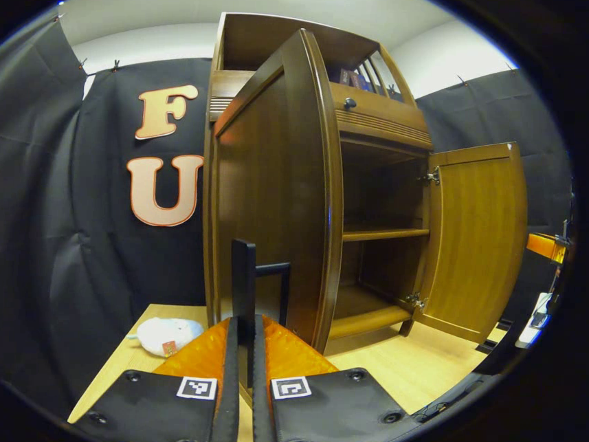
Question: I want to know how far the white plush toy at (166, 335) is from the camera.
A. 40.7 cm
B. 174.1 cm
C. 84.2 cm
D. 19.7 cm
Answer: A

Question: Distance between the white plush toy at (166, 335) and pixel (411, 256) please
A. 70.9 cm
B. 37.5 cm
Answer: A

Question: ok so pixel (346, 361) and pixel (194, 275), which one is further away from the camera in this shot
A. pixel (194, 275)
B. pixel (346, 361)
Answer: A

Question: Given pixel (185, 113) and pixel (411, 256), return the one closer to the camera.
A. pixel (185, 113)
B. pixel (411, 256)
Answer: B

Question: In the actual world, pixel (381, 268) is how far from pixel (104, 295)?
A. 237.5 cm
B. 110.7 cm
Answer: B

Question: Tell me the distance from the viewpoint to pixel (180, 192).
A. 152.3 cm
B. 75.0 cm
Answer: B

Question: From where this photo was taken, how far away is pixel (104, 295)?
A. 60.8 cm
B. 43.2 cm
Answer: A

Question: Can you tell how far pixel (381, 268) is from the camera?
A. 73.3 cm
B. 25.4 cm
C. 15.0 cm
D. 43.2 cm
Answer: A

